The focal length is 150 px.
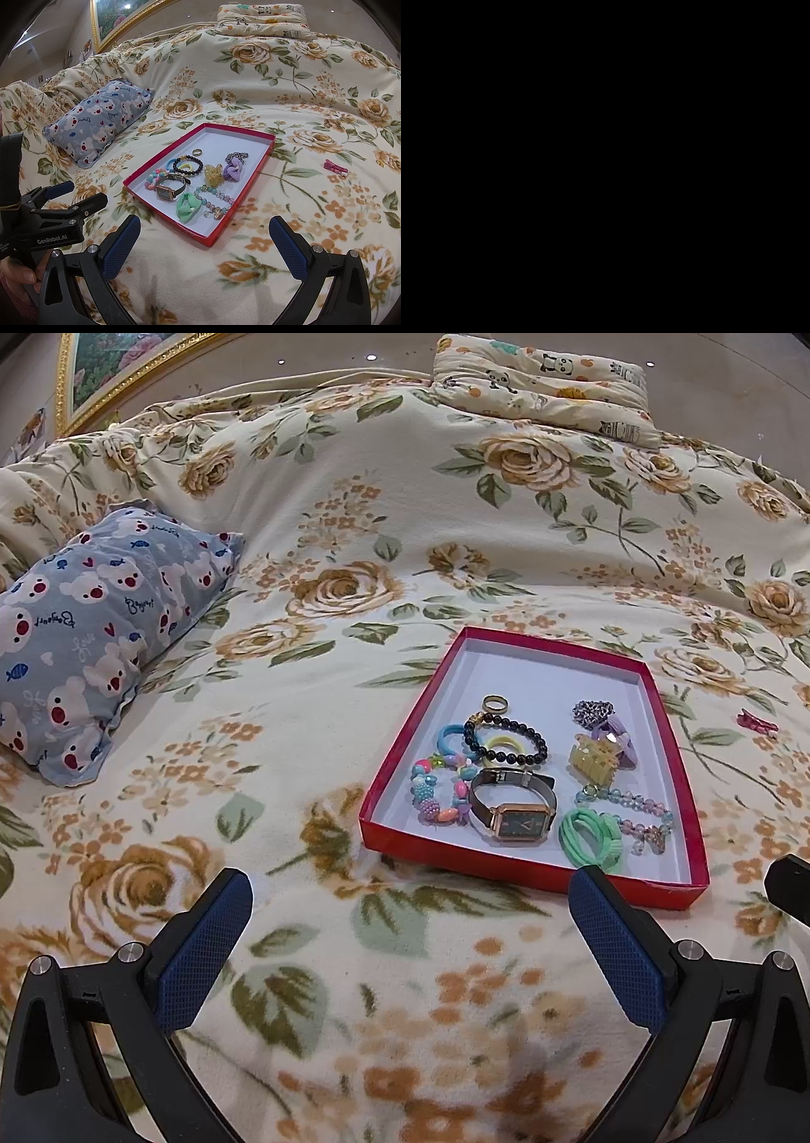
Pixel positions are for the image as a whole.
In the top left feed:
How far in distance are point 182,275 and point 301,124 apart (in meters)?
0.485

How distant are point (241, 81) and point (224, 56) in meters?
0.140

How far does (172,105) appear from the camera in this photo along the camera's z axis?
2.169 feet

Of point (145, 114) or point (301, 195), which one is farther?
point (145, 114)

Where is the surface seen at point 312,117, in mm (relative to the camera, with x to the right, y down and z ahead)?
(367, -180, 404)

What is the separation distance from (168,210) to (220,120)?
38.9cm

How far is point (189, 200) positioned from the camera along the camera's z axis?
9.19 inches

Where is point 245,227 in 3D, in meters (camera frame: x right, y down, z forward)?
(0.057, 0.076, 0.192)

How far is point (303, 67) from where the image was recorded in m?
0.401

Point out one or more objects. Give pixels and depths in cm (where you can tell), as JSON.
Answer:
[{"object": "shallow red cardboard tray", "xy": [160, 164], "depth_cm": 34.7}, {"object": "cream rose-printed fleece blanket", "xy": [288, 105], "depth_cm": 48.8}, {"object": "small pink hair clip", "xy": [335, 168], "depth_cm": 22.8}, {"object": "grey bear-print pillow", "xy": [100, 120], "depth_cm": 53.0}, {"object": "folded panda-print quilt", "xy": [263, 22]}, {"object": "gold-framed painting", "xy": [117, 17]}]

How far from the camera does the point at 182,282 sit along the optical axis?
5.34 inches

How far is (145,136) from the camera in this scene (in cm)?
57.2

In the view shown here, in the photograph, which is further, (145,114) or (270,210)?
(145,114)

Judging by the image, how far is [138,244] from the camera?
7.25 inches

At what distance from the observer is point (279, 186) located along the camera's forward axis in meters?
0.241

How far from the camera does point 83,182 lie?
407mm

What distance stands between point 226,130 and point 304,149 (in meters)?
0.210

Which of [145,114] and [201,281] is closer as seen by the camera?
[201,281]
